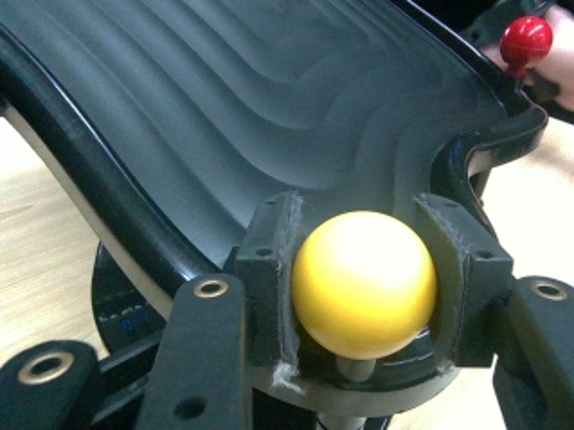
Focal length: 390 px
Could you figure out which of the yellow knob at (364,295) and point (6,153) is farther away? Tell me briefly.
Point (6,153), I'd say.

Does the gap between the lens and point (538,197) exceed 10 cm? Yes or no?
Yes

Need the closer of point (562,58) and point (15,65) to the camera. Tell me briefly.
point (15,65)

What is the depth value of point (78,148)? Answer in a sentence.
The depth is 11.8 cm.

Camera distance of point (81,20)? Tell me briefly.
Looks like 15.6 cm.

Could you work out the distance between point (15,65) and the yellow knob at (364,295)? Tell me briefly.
Straight line: 12.5 cm.

